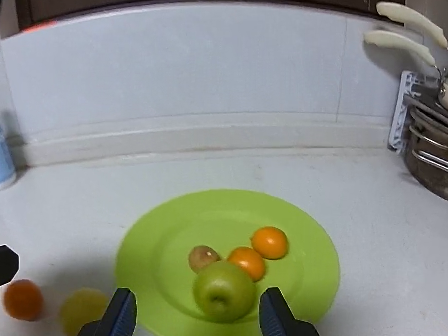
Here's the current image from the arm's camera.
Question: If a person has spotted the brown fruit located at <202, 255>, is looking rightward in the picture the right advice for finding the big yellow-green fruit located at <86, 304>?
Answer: no

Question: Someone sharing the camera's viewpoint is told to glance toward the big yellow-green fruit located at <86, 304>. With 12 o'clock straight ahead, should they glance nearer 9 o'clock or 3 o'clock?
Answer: 9 o'clock

